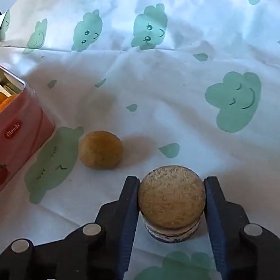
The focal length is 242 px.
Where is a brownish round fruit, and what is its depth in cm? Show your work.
Location: (101, 149)
Opposite edges: (100, 130), (100, 170)
Span in the image = 170 - 130 = 40 px
Actual span ≈ 2.6 cm
Distance = focal length × actual span / span in the image = 242 × 2.6 / 40 = 15.7 cm
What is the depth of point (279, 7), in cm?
20.9
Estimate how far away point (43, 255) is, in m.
0.066
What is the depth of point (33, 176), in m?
0.161
